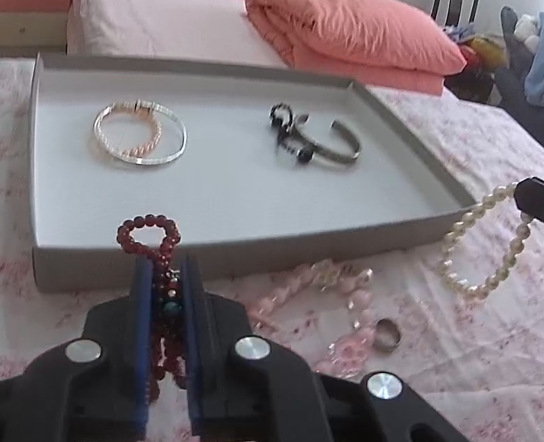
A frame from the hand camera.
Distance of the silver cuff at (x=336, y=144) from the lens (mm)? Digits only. 390
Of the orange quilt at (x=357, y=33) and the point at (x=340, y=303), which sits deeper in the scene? orange quilt at (x=357, y=33)
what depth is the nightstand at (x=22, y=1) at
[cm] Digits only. 142.3
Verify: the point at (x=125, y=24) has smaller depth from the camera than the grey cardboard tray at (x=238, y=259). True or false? false
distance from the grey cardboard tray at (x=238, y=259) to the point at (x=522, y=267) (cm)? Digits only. 28.9
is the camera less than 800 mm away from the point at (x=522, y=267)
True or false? true
